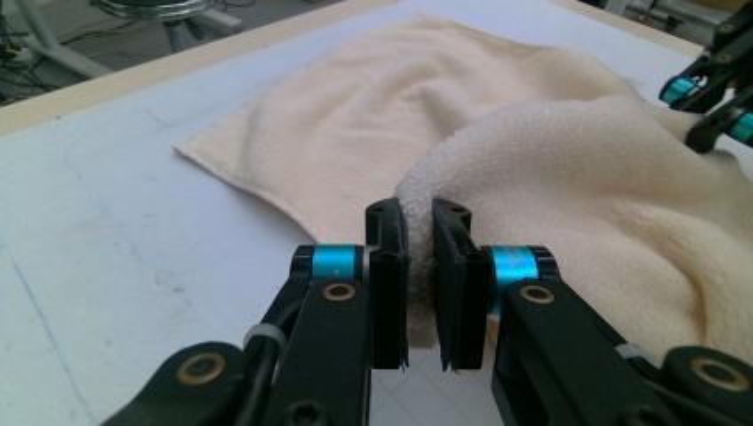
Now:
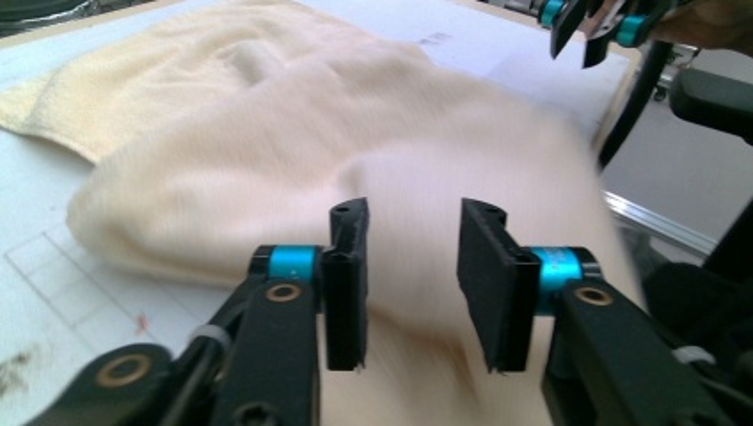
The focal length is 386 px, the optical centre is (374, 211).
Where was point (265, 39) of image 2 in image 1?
[449, 79]
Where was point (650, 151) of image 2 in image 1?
out of view
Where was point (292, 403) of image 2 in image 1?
on the gripper
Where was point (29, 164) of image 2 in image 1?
[249, 229]
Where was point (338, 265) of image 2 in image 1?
on the gripper
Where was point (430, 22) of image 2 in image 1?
[620, 64]
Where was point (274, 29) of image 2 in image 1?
[453, 64]
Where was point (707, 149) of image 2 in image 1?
out of view
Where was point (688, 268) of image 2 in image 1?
out of view
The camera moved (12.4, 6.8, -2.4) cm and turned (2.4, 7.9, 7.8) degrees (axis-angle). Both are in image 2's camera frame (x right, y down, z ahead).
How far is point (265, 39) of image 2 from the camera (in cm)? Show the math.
In image 1: (449, 79)
Lens distortion: small
With the camera's turn undone = (449, 79) rotated by (-2.4, -7.9, -7.8) degrees = (377, 93)
Disparity in x = 377 − 265 = 112 px
Pixels from centre = 377 − 374 = 3 px
Depth = (focal length × move right − pixels from centre × move ahead) / disparity = (386 × 12.4 − 3 × (-2.4)) / 112 = (4786.4 − (-7.2)) / 112 = 4793.6 / 112 = 42.8 cm
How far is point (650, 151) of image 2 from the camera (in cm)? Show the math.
In image 1: out of view, so can't triangulate
Estimated depth ≈ 138.2 cm
